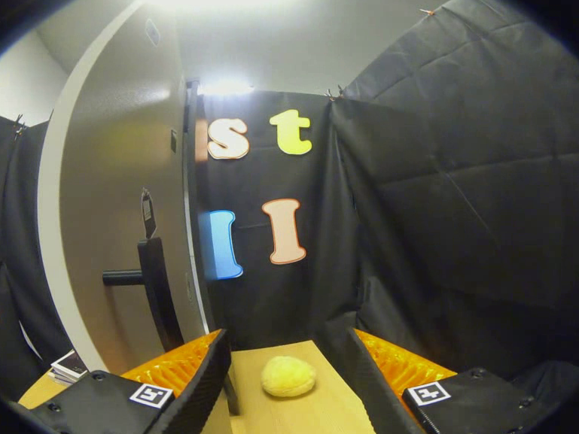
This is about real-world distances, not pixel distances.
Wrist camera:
[INFO] distance from the spot at [355, 189] to the spot at [231, 56]: 103.5 cm
[INFO] the spot at [355, 189] z distance from camera: 87.2 cm
[INFO] spatial distance the spot at [272, 62] to the spot at [248, 365]: 151.4 cm
[INFO] the spot at [456, 95] depth estimate: 40.9 cm
[INFO] depth of the spot at [272, 62]: 101.6 cm
[INFO] the spot at [248, 365] compared to the spot at [453, 353], nearer: the spot at [453, 353]
[INFO] distance from camera to the spot at [220, 239]: 78.8 cm
[INFO] the spot at [231, 56] depth value: 98.8 cm
